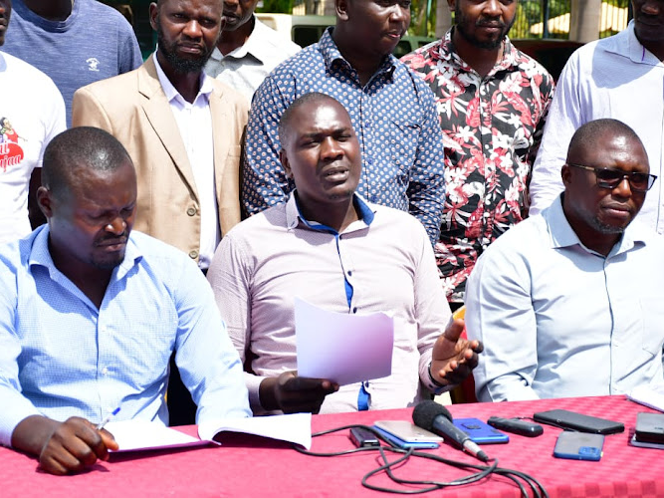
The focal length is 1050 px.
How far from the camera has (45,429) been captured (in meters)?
2.65

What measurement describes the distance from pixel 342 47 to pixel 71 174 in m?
1.75

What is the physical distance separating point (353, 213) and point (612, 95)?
1.51 metres

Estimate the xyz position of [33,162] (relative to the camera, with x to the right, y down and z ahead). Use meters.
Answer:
(-1.14, -0.33, 4.01)

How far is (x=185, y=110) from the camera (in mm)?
4272

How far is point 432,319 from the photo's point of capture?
12.9 ft

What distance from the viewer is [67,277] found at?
315cm

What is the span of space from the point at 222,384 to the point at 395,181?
4.89 feet

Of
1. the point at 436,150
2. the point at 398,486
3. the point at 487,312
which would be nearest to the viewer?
the point at 398,486

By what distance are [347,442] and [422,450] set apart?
8.1 inches

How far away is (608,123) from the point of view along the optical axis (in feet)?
13.0

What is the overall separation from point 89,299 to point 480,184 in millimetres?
2121

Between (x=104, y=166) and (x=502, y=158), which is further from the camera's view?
(x=502, y=158)

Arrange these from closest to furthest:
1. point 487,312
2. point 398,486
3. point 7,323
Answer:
point 398,486 → point 7,323 → point 487,312

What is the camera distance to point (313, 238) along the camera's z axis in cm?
388

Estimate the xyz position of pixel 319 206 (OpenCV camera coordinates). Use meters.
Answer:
(-0.05, -0.16, 3.90)

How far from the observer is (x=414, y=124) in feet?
14.7

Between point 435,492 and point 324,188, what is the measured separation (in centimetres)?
160

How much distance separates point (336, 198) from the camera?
3.83 m

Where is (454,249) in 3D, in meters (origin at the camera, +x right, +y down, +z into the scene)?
(0.55, 0.00, 4.74)

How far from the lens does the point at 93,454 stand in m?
2.52

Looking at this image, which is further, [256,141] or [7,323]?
[256,141]
